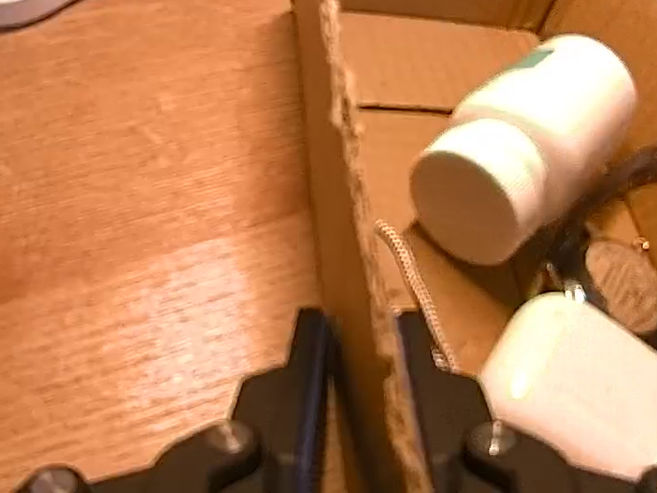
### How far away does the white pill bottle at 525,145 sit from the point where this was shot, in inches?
5.4in

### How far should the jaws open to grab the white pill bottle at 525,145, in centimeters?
4.0cm

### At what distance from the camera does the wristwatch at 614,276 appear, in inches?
6.0in

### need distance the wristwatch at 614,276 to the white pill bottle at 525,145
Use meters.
0.052m

